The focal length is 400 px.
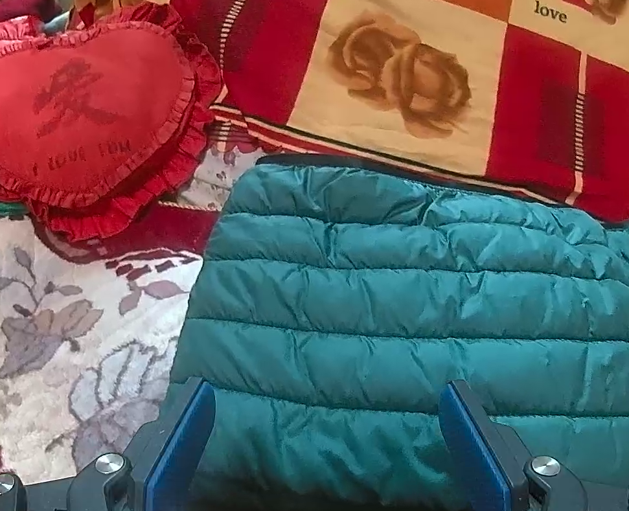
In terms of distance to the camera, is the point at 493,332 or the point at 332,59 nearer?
the point at 493,332

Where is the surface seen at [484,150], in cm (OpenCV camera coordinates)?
(22.6, -14.5, 49.0)

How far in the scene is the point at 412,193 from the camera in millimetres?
257

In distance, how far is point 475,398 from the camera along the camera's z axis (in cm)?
10.1

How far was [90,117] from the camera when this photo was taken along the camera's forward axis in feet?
1.46

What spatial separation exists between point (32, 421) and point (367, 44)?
0.59m

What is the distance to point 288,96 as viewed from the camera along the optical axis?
524 mm

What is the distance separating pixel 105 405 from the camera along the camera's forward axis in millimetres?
247

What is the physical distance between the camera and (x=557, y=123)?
0.48 meters

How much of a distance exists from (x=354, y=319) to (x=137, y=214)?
411 millimetres

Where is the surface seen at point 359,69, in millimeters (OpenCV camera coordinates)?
(61, -262, 517)

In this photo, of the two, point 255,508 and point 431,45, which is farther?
point 431,45

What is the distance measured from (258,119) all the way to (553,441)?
0.50 metres

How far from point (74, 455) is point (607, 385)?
0.32m

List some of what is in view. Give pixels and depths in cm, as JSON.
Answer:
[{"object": "red heart-shaped cushion", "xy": [70, 119], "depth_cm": 43.3}, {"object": "teal quilted puffer jacket", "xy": [472, 333], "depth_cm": 17.7}]

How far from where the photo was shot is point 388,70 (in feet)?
1.68

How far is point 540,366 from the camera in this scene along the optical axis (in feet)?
0.51

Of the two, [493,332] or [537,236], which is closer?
[493,332]
